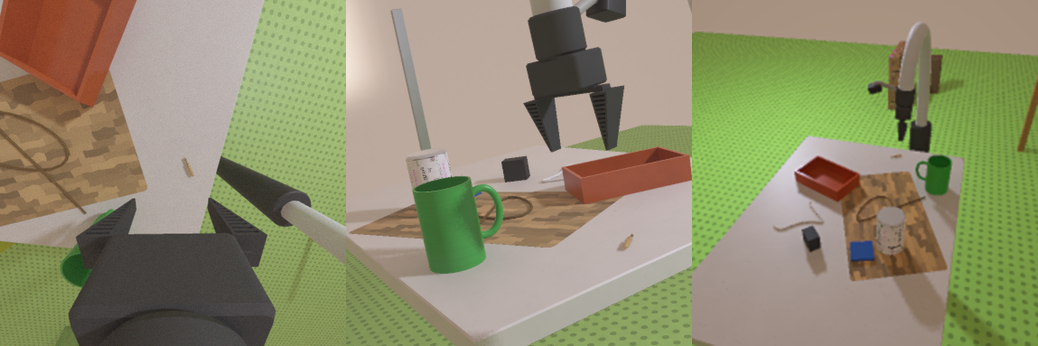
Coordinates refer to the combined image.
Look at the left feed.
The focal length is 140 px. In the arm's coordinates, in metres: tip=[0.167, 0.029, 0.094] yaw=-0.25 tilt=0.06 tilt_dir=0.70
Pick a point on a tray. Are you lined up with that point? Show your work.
Tray: pixel (64, 41)
Where the gripper would land: (169, 174)
Offset right in the picture: about -0.161 m
Offset up in the picture: about 0.217 m
Picture right, in the arm's axes = (cos(yaw), sin(yaw)) = (cos(-0.25), sin(-0.25)) = (0.969, -0.247)
Picture up, in the arm's axes = (-sin(yaw), cos(yaw)) = (0.247, 0.969)
Move = offset right * picture right + offset up * picture up = -0.161 * (0.969, -0.247) + 0.217 * (0.247, 0.969) = (-0.102, 0.250) m
New position = tip + move = (0.167, 0.029) + (-0.102, 0.250) = (0.065, 0.279) m
Length of the move = sqrt((-0.102)^2 + 0.250^2) = 0.270 m
Lined up (within 0.02 m)? 0.270 >= 0.02, so no
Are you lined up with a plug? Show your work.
Plug: pixel (189, 167)
Where the gripper would land: (169, 174)
Offset right in the picture: about 0.039 m
Offset up in the picture: about 0.014 m
Picture right, in the arm's axes = (cos(yaw), sin(yaw)) = (cos(-0.25), sin(-0.25)) = (0.969, -0.247)
Picture up, in the arm's axes = (-sin(yaw), cos(yaw)) = (0.247, 0.969)
Move = offset right * picture right + offset up * picture up = 0.039 * (0.969, -0.247) + 0.014 * (0.247, 0.969) = (0.041, 0.004) m
New position = tip + move = (0.167, 0.029) + (0.041, 0.004) = (0.208, 0.033) m
Length of the move = sqrt(0.041^2 + 0.004^2) = 0.041 m
Lined up (within 0.02 m)? 0.041 >= 0.02, so no
